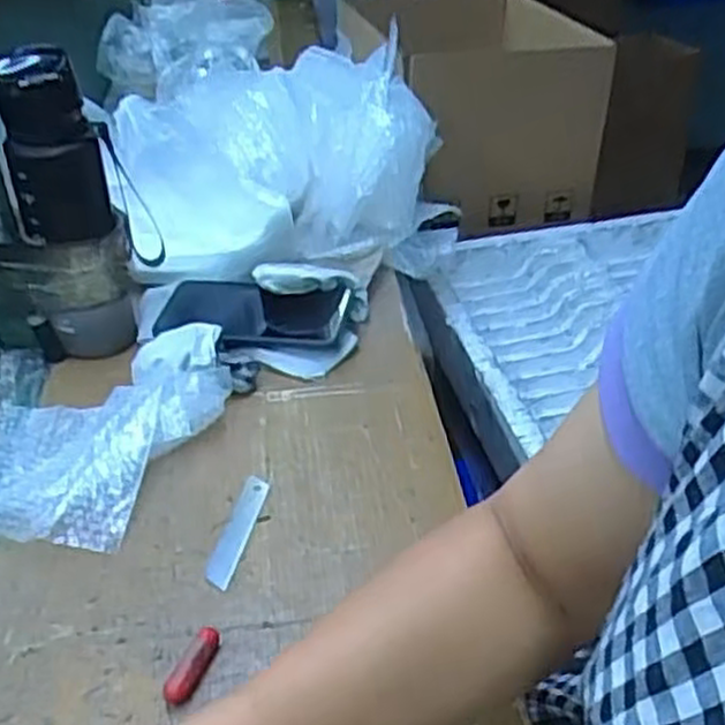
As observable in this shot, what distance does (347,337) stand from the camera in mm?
744

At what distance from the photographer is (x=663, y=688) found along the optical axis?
227 millimetres

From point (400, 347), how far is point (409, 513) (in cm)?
21.8

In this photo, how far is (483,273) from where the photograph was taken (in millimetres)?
1051

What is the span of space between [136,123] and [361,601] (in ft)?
1.64

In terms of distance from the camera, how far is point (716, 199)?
0.26 metres

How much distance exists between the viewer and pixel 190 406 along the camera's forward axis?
633mm

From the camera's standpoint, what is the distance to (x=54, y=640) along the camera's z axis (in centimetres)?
49.6

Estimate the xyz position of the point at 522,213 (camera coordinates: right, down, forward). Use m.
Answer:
(0.204, -0.187, 1.136)

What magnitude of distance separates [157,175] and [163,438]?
0.795ft

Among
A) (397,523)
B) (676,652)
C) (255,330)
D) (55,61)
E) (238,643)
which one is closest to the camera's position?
(676,652)

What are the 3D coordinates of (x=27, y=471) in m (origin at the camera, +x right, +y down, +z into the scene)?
(-0.234, 0.077, 0.613)

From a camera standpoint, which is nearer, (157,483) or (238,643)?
(238,643)

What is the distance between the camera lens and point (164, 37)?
137.5 cm

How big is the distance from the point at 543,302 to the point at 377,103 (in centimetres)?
29.6

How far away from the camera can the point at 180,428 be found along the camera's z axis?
2.058 ft

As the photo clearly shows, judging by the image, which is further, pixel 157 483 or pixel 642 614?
pixel 157 483

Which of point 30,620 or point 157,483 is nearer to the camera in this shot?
point 30,620

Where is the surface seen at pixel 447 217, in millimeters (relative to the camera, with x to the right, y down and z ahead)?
(90, -151, 938)

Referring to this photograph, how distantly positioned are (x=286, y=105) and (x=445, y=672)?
0.67m

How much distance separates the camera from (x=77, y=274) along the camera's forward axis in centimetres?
70.6

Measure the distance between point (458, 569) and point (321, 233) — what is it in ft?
1.89

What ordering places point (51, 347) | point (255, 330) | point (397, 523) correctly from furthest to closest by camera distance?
point (255, 330), point (51, 347), point (397, 523)
